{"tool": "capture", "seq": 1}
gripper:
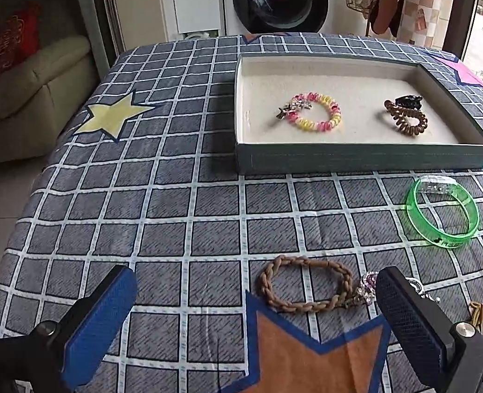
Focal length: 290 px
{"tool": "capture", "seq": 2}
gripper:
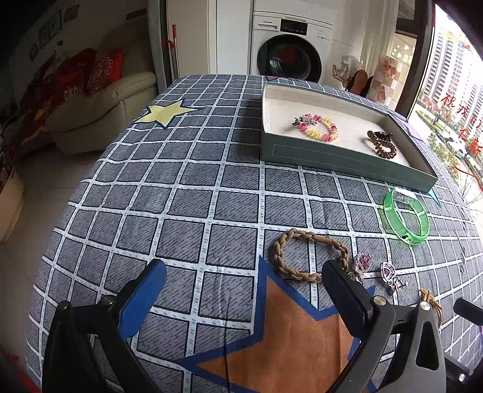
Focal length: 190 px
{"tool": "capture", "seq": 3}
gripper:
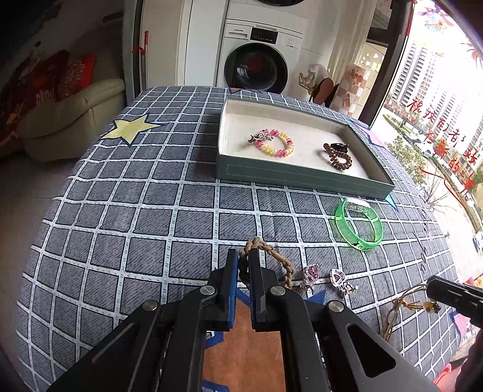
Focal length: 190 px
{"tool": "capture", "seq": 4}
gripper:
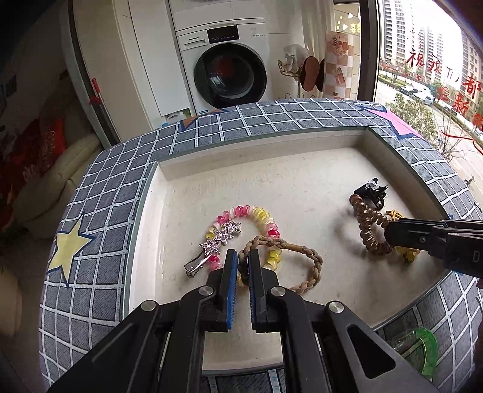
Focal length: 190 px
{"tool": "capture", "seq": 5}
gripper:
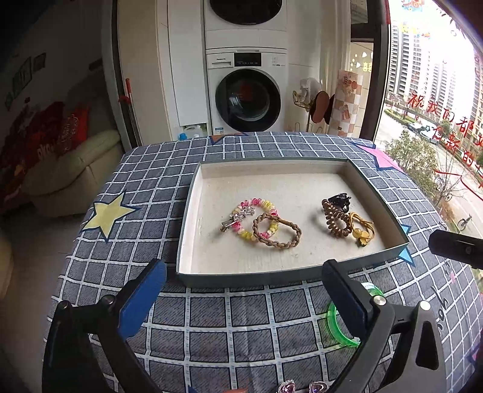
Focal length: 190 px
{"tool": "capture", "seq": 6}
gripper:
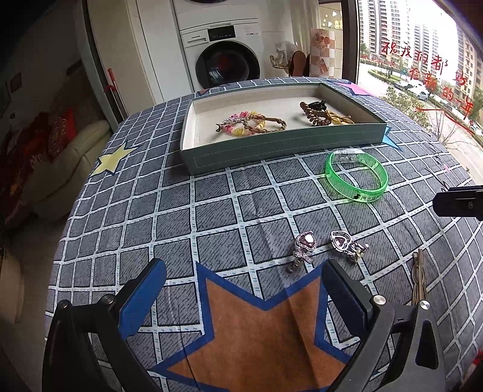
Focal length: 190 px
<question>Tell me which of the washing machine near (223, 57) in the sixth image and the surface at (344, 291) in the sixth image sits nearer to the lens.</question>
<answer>the surface at (344, 291) in the sixth image</answer>
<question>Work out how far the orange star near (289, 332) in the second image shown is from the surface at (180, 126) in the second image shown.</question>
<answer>28.3 cm</answer>
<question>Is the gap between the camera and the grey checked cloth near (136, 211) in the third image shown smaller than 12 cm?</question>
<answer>no</answer>
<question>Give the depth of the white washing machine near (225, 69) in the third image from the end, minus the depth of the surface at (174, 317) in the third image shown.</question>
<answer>87.3 cm</answer>
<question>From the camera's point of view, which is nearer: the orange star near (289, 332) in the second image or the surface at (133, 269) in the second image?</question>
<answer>the orange star near (289, 332) in the second image</answer>
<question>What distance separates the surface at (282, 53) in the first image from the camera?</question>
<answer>37.3 cm</answer>
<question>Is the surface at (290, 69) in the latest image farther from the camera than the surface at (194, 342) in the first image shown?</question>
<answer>yes</answer>
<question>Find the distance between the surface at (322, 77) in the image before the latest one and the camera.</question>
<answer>110.0 cm</answer>
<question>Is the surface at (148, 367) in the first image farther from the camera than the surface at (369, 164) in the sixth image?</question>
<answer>no</answer>
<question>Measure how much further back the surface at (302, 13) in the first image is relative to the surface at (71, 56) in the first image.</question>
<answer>18.1 cm</answer>
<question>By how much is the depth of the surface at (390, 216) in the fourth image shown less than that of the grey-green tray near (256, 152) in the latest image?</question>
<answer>7.1 cm</answer>
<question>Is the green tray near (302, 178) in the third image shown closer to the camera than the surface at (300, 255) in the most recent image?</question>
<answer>no</answer>
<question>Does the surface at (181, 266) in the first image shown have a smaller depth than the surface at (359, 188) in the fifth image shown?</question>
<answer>yes</answer>
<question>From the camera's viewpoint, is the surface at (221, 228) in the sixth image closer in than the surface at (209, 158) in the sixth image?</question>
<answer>yes</answer>
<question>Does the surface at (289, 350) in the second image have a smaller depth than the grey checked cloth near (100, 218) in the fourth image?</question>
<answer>yes</answer>
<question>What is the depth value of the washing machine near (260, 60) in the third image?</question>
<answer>101.7 cm</answer>
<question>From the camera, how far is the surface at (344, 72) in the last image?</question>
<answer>90.8 cm</answer>
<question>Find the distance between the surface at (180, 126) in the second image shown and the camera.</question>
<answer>25.1 cm</answer>
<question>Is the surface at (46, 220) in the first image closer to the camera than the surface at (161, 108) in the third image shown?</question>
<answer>yes</answer>
